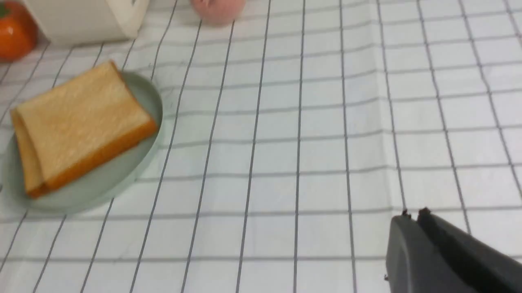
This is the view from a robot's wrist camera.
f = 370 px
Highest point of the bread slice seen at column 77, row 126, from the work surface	4 cm
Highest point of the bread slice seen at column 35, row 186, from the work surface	3 cm
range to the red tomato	51 cm
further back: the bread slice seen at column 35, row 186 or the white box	The white box
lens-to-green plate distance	39 cm
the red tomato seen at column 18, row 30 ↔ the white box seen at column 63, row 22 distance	8 cm
